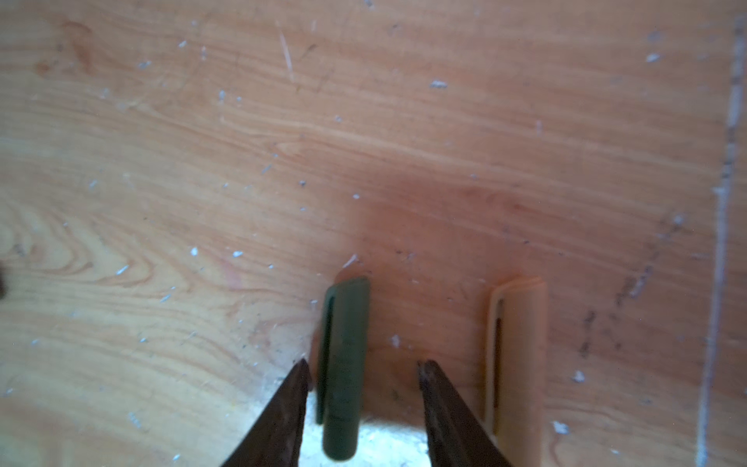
Q: Say someone nudges the tan cap at x=516, y=364 straight away from the middle of the picture. Would it slide left or right?
A: right
Q: If the dark green cap at x=343, y=364 is going to bump into the tan cap at x=516, y=364 by moving sideways, it has to move which way in the picture, left or right?
A: right
